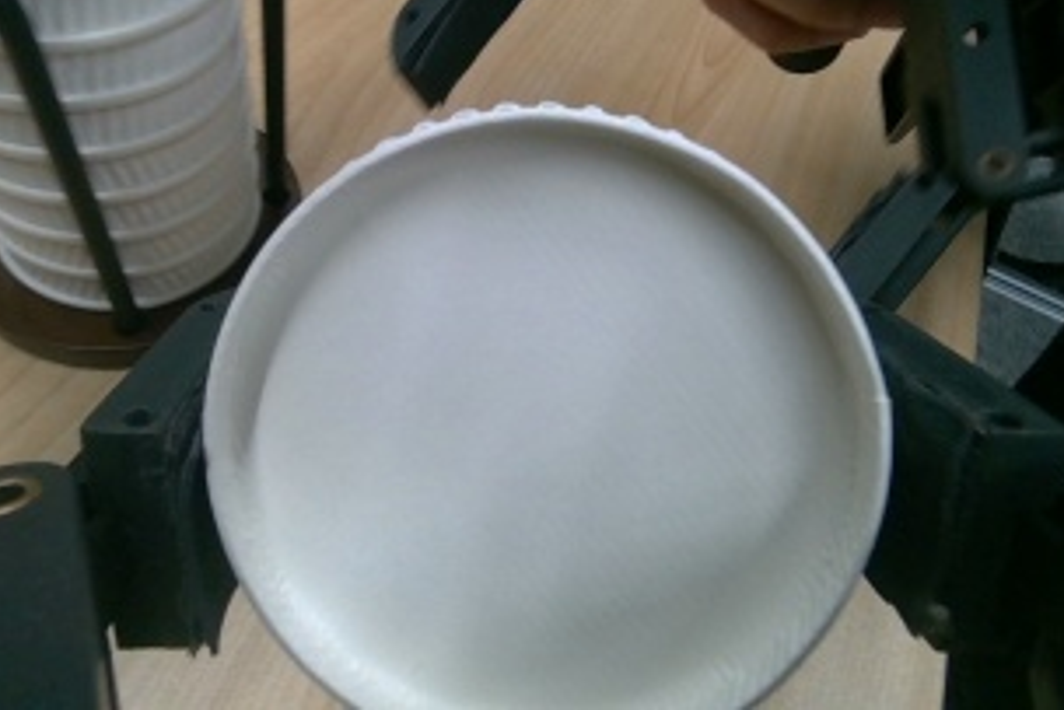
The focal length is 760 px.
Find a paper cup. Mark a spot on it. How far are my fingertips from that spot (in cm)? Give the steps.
Where the fingertips would meet: pixel (514, 341), depth ≈ 11.4 cm
Paper cup: pixel (547, 449), depth ≈ 7.4 cm
Ahead = object depth - fingertip depth = 7.4 - 11.4 = -4.0 cm
Right of the fingertips ≈ 0.0 cm
Down from the fingertips ≈ 0.8 cm
Distance = √(ahead² + right² + down²) = √((-4.0)² + 0.0² + 0.8²) = 4.1 cm
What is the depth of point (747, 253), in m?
0.07
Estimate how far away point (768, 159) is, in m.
0.32
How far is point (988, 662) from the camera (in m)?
0.07
